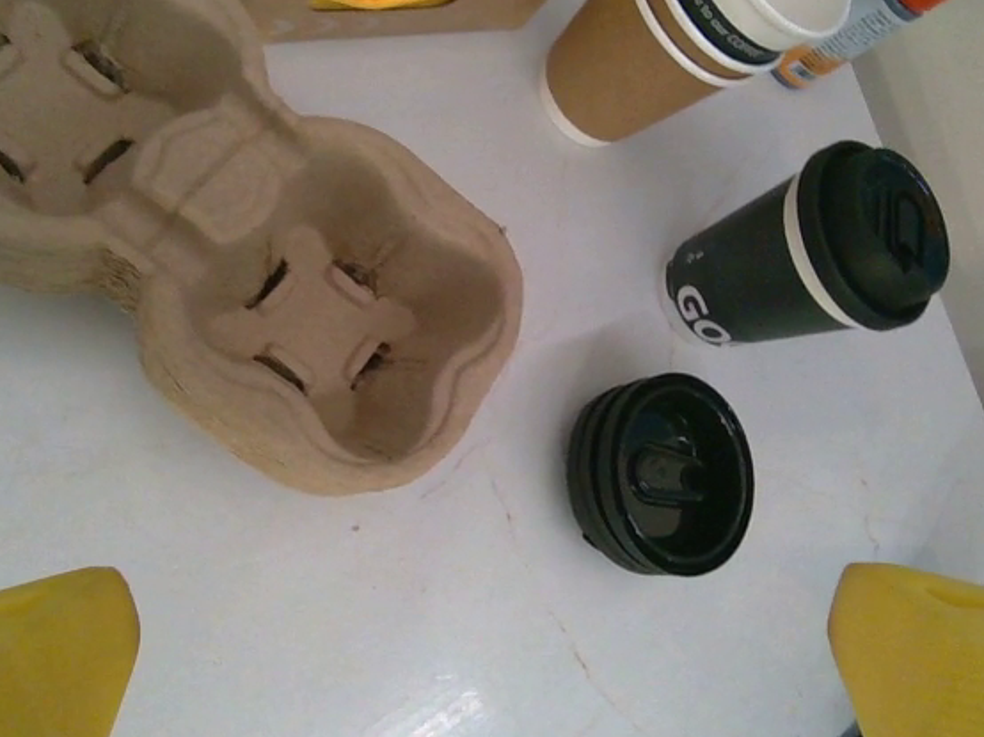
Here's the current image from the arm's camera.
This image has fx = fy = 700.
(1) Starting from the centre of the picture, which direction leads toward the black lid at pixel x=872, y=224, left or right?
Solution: Right.
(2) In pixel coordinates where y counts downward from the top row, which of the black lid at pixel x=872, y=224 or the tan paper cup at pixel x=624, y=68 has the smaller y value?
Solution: The tan paper cup.
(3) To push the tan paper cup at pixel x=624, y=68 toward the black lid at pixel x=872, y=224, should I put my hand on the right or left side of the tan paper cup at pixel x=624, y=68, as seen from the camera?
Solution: Left.
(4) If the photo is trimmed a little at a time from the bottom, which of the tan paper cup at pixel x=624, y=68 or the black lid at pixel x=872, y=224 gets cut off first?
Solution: The black lid.
